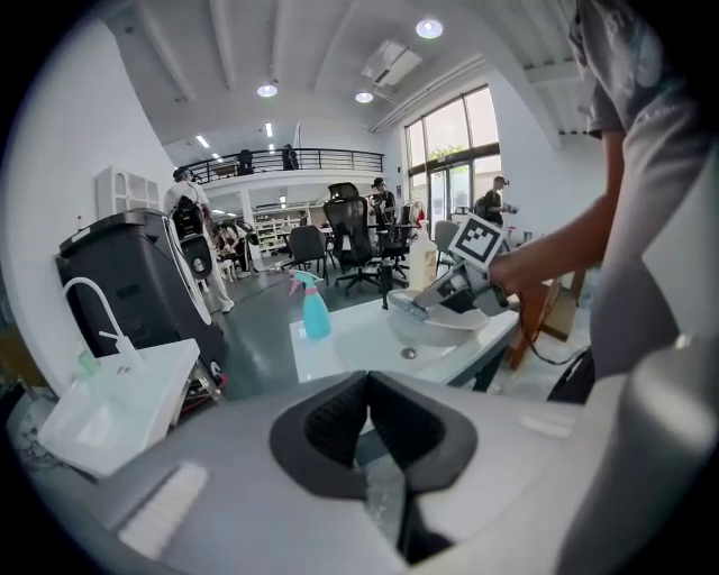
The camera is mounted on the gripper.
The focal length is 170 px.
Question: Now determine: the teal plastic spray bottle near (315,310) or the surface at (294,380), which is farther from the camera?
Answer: surface at (294,380)

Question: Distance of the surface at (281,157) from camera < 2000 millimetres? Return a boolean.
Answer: false

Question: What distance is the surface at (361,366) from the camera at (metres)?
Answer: 0.387

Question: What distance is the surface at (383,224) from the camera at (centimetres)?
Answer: 219.9

